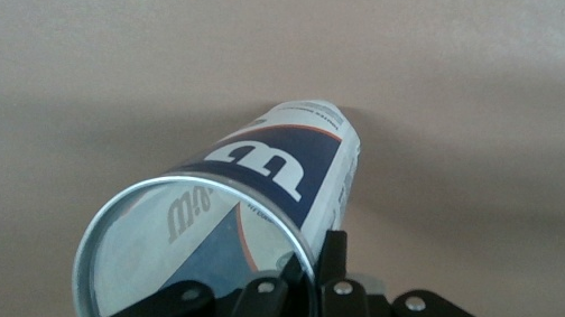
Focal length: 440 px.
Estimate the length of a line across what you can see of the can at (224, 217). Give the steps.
Actual size ≈ 7.2 cm
Opposite edges: (116, 195), (323, 238)
Apparent size = √((323 − 116)² + (238 − 195)²) = 211 px
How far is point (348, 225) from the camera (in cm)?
36.3
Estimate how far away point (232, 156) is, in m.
0.17
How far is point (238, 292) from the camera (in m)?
0.12
